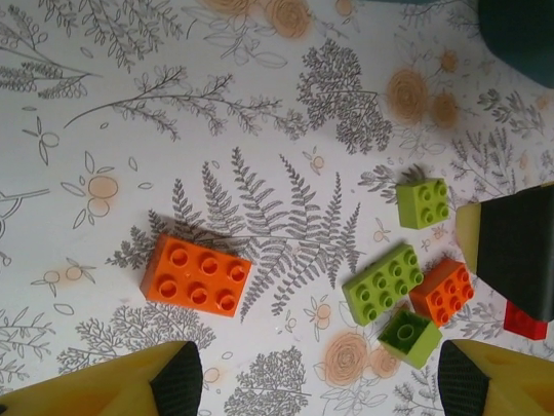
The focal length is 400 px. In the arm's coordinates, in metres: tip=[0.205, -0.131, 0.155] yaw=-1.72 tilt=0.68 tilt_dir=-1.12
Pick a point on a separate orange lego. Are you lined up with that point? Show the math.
Separate orange lego: pixel (187, 275)
Where the gripper would land if lowered straight down: (180, 266)
Offset right in the picture: about 0.004 m
Offset up in the picture: about -0.004 m
Picture right, in the arm's axes = (cos(yaw), sin(yaw)) = (cos(-1.72), sin(-1.72)) = (-0.149, -0.989)
Picture up, in the arm's axes = (-sin(yaw), cos(yaw)) = (0.989, -0.149)
Move = offset right * picture right + offset up * picture up = 0.004 * (-0.149, -0.989) + (-0.004) * (0.989, -0.149) = (-0.005, -0.003) m
Goal = tip + move = (0.205, -0.131) + (-0.005, -0.003) = (0.200, -0.134) m
Distance to move = sqrt((-0.005)^2 + (-0.003)^2) = 0.006 m
Lined up (within 0.02 m)? 0.006 < 0.02, so yes
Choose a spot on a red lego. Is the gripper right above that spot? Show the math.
Red lego: pixel (519, 324)
Where the gripper would land if lowered straight down: (180, 266)
Offset right in the picture: about 0.309 m
Offset up in the picture: about -0.099 m
Picture right, in the arm's axes = (cos(yaw), sin(yaw)) = (cos(-1.72), sin(-1.72)) = (-0.149, -0.989)
Picture up, in the arm's axes = (-sin(yaw), cos(yaw)) = (0.989, -0.149)
Move = offset right * picture right + offset up * picture up = 0.309 * (-0.149, -0.989) + (-0.099) * (0.989, -0.149) = (-0.144, -0.291) m
Goal = tip + move = (0.205, -0.131) + (-0.144, -0.291) = (0.061, -0.422) m
Distance to move = sqrt((-0.144)^2 + (-0.291)^2) = 0.325 m
Lined up (within 0.02 m)? 0.325 >= 0.02, so no
